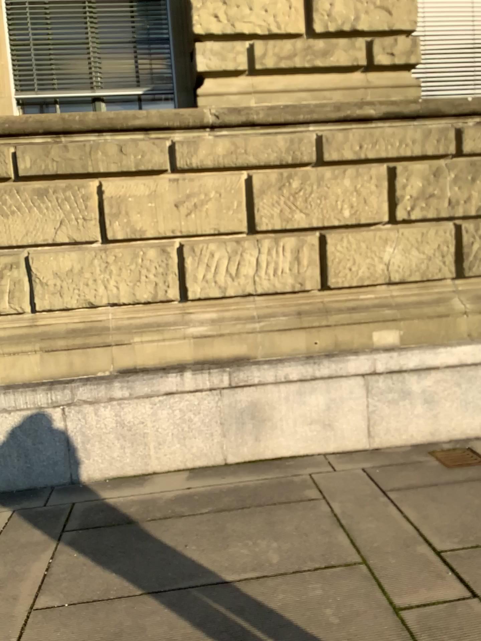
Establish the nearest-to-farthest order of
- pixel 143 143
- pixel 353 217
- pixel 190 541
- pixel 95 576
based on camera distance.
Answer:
1. pixel 95 576
2. pixel 190 541
3. pixel 143 143
4. pixel 353 217

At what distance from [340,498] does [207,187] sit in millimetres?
2470

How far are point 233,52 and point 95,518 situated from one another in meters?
3.56

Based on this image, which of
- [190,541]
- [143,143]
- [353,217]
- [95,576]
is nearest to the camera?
[95,576]

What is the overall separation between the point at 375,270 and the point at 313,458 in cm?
162

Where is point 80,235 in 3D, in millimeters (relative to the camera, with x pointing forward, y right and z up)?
(4066, -1225, 601)

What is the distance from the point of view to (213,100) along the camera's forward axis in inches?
164

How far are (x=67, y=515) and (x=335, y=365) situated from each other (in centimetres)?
221

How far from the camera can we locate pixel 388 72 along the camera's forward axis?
14.3 ft

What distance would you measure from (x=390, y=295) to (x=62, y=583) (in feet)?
10.4

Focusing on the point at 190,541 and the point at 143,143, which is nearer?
the point at 190,541

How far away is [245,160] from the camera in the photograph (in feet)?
13.6

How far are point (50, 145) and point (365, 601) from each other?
3.63 m

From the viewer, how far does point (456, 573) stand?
257 cm

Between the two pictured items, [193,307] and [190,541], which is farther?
[193,307]

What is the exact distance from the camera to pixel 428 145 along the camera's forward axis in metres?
4.23

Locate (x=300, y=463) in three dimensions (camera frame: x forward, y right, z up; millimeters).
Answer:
(4055, 469, -1150)

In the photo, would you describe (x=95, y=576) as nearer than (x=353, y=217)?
Yes

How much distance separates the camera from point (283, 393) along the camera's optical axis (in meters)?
4.16

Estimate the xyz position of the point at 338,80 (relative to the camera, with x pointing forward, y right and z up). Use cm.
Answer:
(427, 80, 189)

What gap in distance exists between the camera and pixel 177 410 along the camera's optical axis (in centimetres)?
405

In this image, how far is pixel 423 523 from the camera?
3039mm

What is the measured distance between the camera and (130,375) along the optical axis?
409cm
